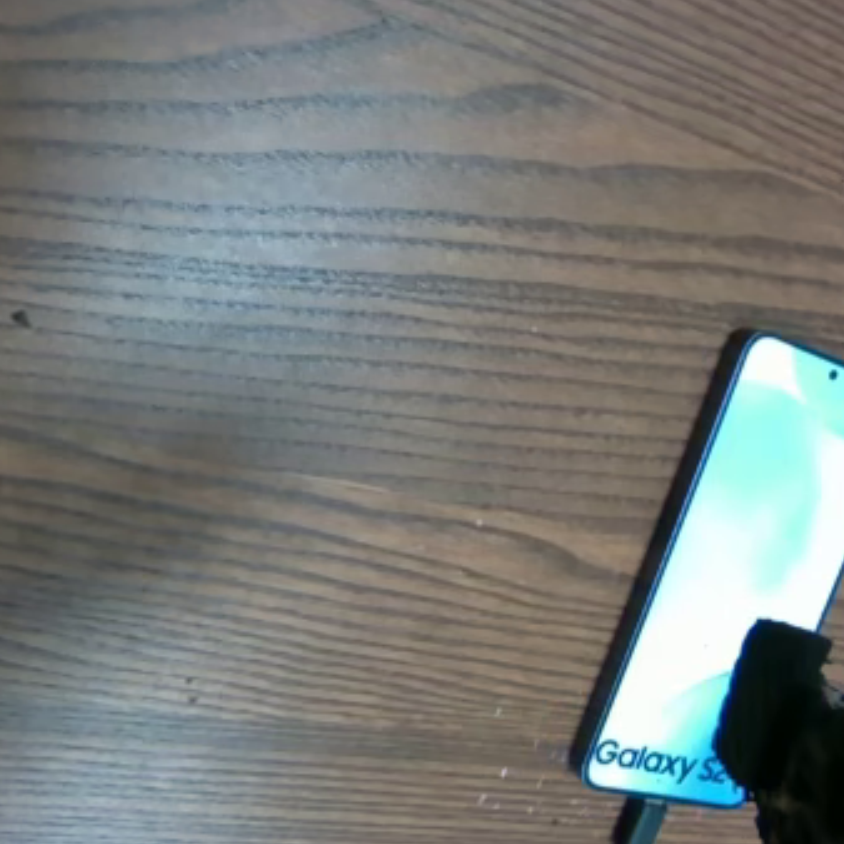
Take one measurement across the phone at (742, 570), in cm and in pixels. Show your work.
True size: about 15.5 cm
Edge pixels: (655, 797), (826, 355)
Apparent size = sqrt((826 - 655)^2 + (797 - 355)^2) = 474 px
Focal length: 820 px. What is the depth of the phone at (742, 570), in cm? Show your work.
Distance = focal length * true size / apparent size = 820 * 15.5 / 474 = 26.8 cm
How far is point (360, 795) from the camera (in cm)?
24.7
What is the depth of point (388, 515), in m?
0.230
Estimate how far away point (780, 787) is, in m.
0.084
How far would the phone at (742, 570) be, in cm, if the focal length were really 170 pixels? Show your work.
Distance = focal length * true size / apparent size = 170 * 15.5 / 474 = 5.6 cm
